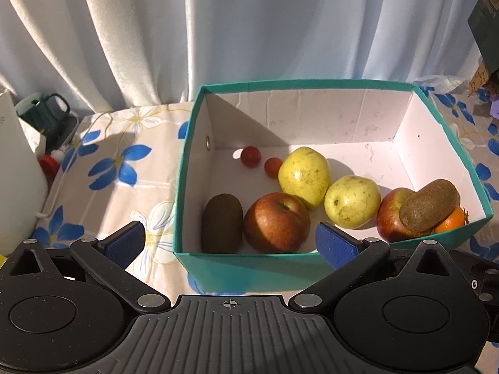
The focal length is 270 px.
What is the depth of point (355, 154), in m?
0.347
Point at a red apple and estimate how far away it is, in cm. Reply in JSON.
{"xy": [276, 223], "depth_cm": 23.3}
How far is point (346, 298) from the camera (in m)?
0.058
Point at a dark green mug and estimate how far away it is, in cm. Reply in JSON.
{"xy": [46, 108], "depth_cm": 41.3}
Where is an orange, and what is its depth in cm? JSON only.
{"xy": [451, 219], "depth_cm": 18.4}
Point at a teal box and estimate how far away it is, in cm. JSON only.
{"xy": [250, 267], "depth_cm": 17.8}
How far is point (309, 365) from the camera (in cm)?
3.8
